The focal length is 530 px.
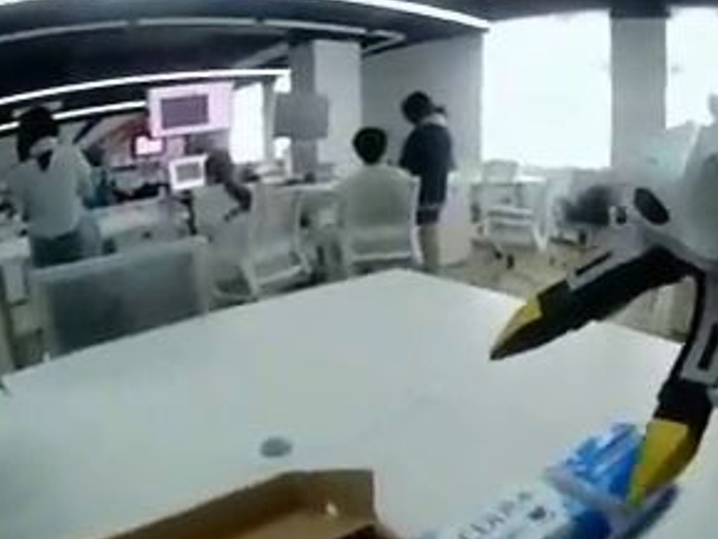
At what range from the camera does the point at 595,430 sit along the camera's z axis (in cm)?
57.9

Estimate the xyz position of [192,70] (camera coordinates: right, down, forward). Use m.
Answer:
(-2.266, -2.720, 6.515)

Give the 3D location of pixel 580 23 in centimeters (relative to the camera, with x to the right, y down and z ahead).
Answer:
(221.9, -274.7, 487.5)

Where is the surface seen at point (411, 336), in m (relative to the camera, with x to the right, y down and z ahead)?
(0.092, 0.118, 0.928)

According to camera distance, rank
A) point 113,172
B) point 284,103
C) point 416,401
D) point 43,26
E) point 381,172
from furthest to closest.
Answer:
1. point 113,172
2. point 43,26
3. point 284,103
4. point 381,172
5. point 416,401

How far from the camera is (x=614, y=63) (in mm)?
4688

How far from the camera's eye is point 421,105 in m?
3.62

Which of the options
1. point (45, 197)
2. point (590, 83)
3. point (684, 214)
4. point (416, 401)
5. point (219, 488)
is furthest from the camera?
point (590, 83)

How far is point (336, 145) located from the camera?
6.48 metres

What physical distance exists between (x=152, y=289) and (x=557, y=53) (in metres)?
5.32

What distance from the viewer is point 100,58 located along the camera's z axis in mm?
5700

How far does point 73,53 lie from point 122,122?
124.6 centimetres

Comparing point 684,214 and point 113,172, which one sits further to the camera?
point 113,172

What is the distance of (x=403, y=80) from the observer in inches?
261.64

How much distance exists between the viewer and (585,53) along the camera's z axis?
490.2cm

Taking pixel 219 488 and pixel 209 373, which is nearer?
pixel 219 488

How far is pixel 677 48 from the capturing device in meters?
4.17

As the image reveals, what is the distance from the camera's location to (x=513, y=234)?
4044 millimetres

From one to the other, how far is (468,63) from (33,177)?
5.07m

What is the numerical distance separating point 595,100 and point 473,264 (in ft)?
7.75

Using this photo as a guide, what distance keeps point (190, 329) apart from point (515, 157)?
204.57 inches

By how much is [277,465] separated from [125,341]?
59.2 centimetres

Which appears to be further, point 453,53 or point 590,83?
point 453,53
